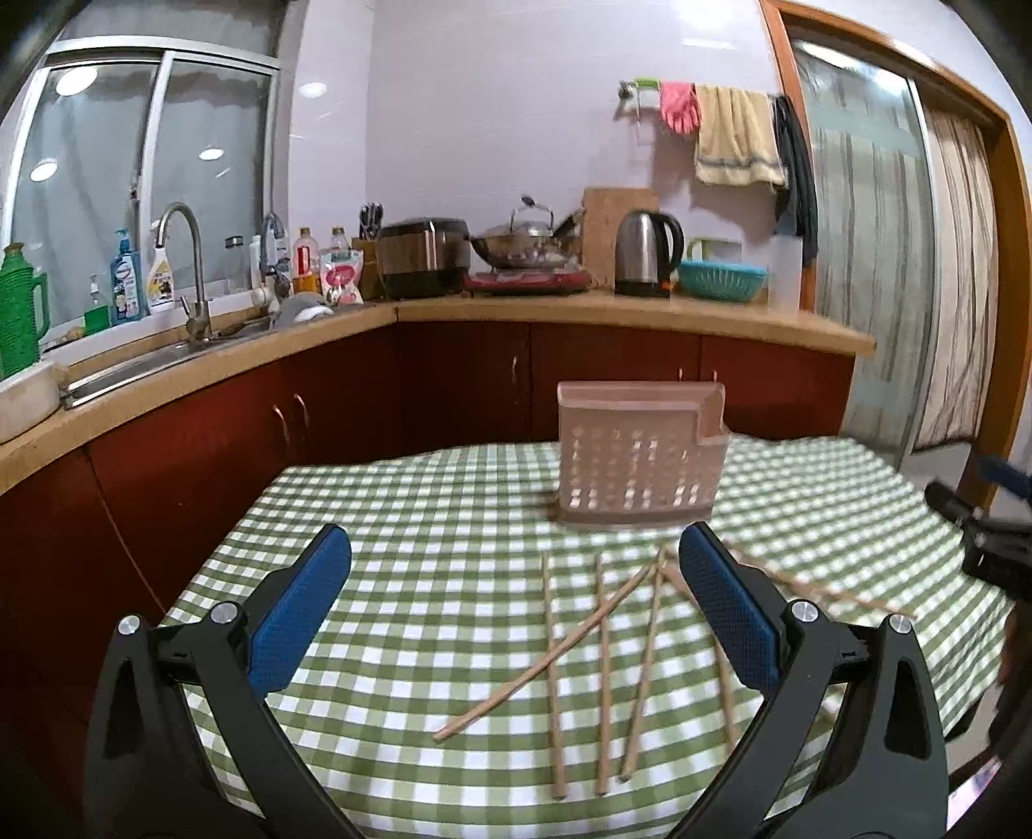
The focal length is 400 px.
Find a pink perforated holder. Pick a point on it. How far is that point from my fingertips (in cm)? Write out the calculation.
Where the fingertips would meet: pixel (515, 520), depth: about 13.1 cm
Pink perforated holder: pixel (643, 446), depth: about 37.6 cm
Ahead = object depth - fingertip depth = 37.6 - 13.1 = 24.5 cm
Right of the fingertips: about 12.5 cm
Down from the fingertips: about -0.6 cm
Straight-line distance = sqrt(ahead^2 + right^2 + down^2) = sqrt(24.5^2 + 12.5^2 + (-0.6)^2) = 27.5 cm
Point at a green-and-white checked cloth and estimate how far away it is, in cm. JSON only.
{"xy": [435, 619], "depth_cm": 30.4}
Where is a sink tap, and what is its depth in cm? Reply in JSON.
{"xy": [198, 321], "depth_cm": 78.3}
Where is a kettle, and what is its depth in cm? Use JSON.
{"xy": [646, 260], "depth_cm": 90.3}
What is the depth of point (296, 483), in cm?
51.6
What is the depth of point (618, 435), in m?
0.374
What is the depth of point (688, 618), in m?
0.288
